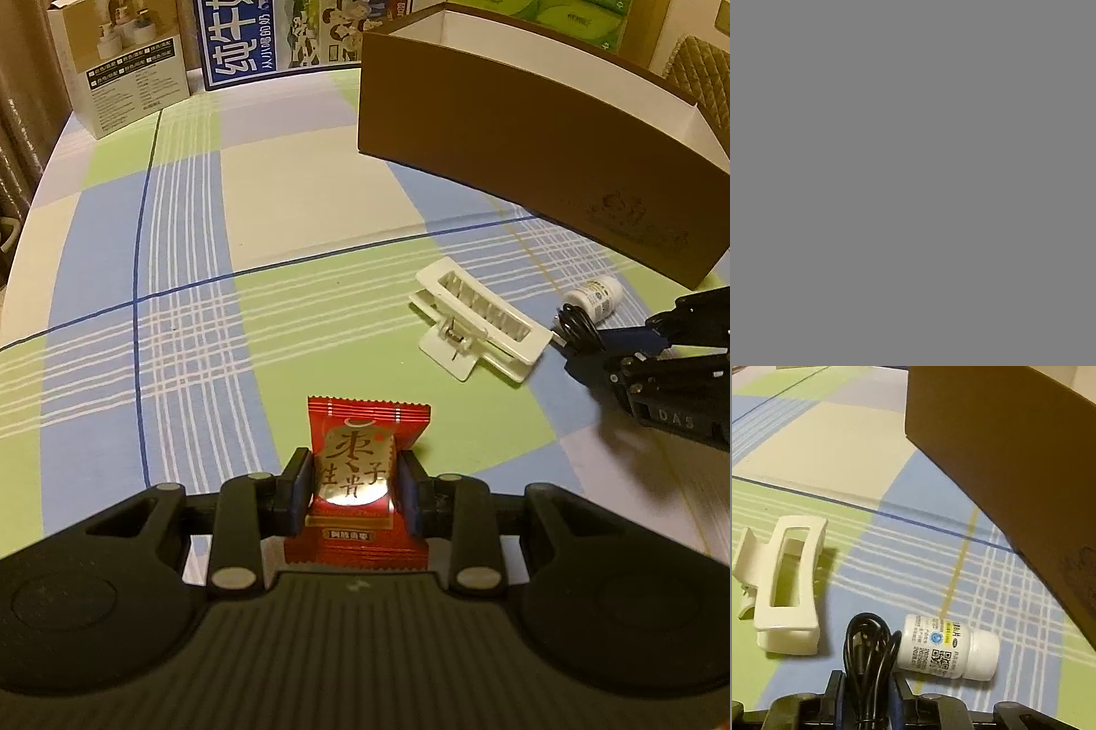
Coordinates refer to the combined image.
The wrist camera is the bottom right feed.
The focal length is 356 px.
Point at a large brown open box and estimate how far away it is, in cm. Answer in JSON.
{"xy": [1057, 495], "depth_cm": 17.8}
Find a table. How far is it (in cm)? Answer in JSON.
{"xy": [819, 433], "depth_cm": 33.4}
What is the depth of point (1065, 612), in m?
0.202
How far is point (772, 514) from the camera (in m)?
0.258
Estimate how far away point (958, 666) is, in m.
0.159
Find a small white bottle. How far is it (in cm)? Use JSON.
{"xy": [948, 647], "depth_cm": 15.8}
